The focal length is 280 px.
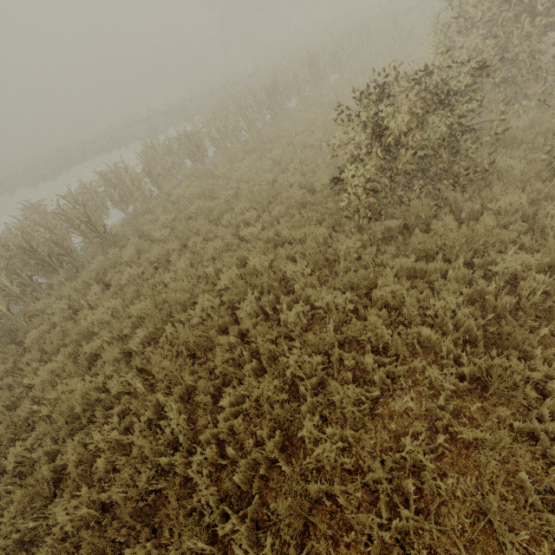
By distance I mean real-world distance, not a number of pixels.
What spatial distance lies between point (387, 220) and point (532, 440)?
4.10 metres

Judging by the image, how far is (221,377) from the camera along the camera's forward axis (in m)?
4.73

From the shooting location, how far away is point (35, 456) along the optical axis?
184 inches

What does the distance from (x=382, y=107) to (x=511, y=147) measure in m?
3.65

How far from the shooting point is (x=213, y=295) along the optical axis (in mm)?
6117

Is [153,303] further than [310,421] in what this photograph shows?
Yes

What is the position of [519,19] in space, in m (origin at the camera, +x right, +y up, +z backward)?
(5.93, 6.31, -6.79)

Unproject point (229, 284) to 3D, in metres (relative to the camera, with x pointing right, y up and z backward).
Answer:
(-1.03, -0.14, -5.95)

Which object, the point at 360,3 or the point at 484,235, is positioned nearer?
the point at 484,235

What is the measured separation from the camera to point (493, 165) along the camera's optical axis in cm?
603

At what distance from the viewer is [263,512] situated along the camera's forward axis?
3.34 m

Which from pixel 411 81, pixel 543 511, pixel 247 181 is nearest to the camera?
pixel 543 511

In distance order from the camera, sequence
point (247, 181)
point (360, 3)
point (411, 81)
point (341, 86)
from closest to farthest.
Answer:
point (411, 81), point (247, 181), point (341, 86), point (360, 3)

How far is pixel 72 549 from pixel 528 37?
13.0m

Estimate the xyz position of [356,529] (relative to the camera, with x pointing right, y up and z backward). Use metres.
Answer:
(0.83, -2.62, -2.89)

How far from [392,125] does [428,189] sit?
62.0 inches

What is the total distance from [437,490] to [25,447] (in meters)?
6.37

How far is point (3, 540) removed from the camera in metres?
3.84

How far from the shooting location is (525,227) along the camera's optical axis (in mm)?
4652

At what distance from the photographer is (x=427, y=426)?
11.0ft

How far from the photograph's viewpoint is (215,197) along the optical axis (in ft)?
32.3

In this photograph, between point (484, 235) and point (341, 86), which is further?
point (341, 86)

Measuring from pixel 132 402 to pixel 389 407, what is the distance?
407cm
